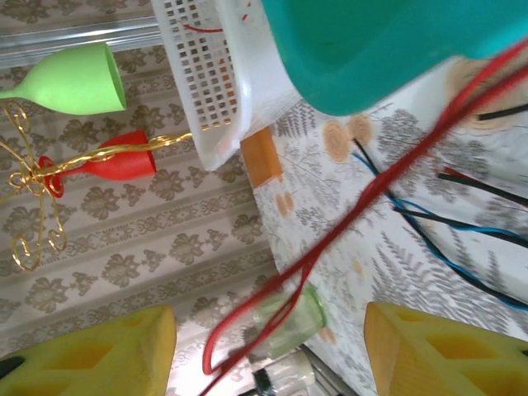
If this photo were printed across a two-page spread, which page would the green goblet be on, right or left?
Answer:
left
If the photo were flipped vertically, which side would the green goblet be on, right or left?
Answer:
left
